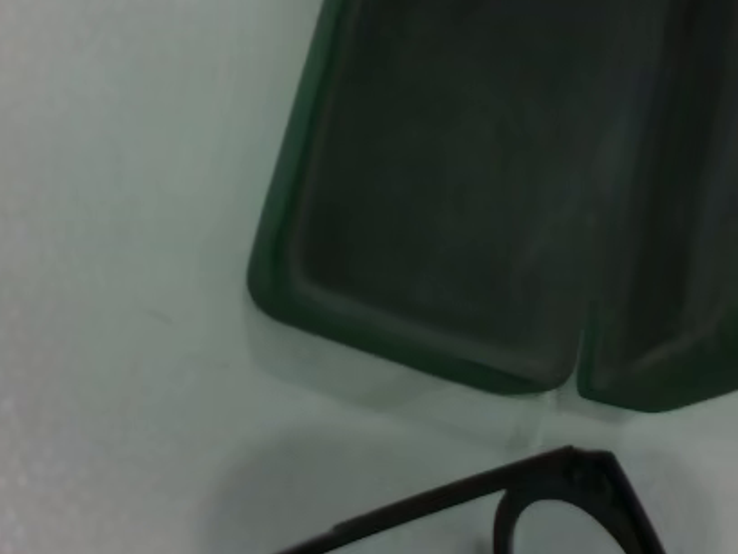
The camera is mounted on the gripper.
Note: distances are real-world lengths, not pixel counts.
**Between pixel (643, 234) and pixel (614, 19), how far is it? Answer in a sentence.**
The vector from pixel (614, 19) to pixel (643, 234) has a length of 5.5 centimetres.

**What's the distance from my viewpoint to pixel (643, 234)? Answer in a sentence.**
The estimated depth of pixel (643, 234) from the camera is 21.3 centimetres.

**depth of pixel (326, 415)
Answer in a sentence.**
The estimated depth of pixel (326, 415) from the camera is 20.9 centimetres.

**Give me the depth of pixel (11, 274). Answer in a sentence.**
Along the camera's viewing axis, pixel (11, 274) is 19.1 centimetres out.

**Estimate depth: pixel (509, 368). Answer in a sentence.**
The depth of pixel (509, 368) is 21.2 centimetres.

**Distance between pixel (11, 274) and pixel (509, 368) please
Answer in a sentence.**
distance from pixel (11, 274) to pixel (509, 368) is roughly 9.3 centimetres

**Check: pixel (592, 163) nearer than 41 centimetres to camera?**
Yes.

